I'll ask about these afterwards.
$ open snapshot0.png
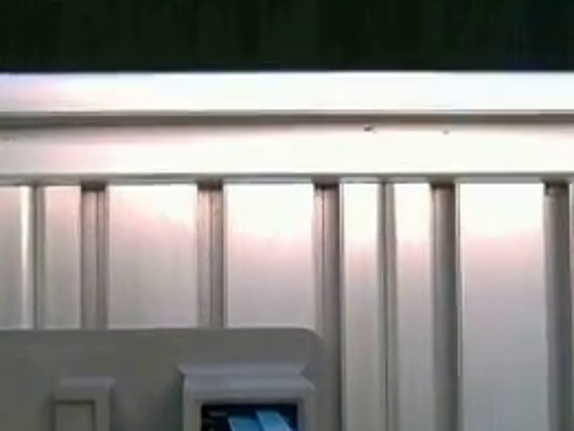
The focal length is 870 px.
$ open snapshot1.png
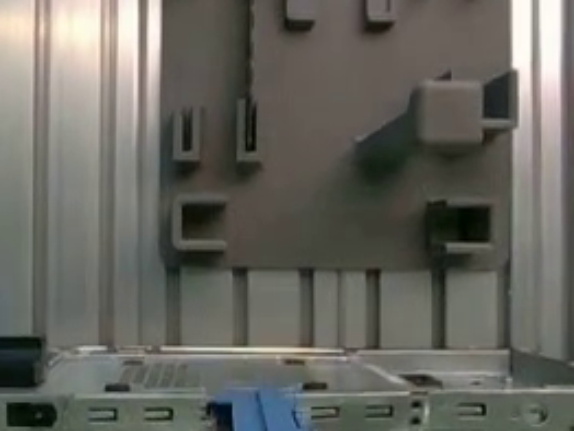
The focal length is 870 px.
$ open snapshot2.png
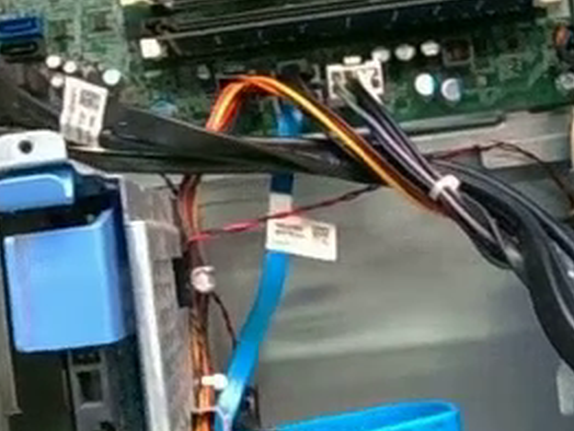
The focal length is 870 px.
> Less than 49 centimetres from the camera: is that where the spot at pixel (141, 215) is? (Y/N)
Y
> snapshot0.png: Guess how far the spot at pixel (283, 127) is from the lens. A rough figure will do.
30 centimetres
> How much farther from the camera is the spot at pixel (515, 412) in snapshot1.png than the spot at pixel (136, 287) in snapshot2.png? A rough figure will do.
16 centimetres
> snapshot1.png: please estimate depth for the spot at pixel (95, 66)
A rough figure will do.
51 centimetres
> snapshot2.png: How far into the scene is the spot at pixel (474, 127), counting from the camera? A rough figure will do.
34 centimetres
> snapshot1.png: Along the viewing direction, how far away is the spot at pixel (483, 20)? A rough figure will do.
53 centimetres
